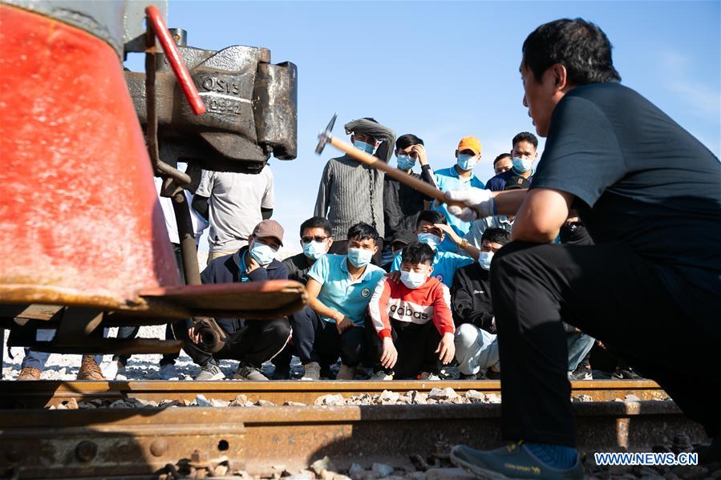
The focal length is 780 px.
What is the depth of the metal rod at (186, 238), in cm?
321.5
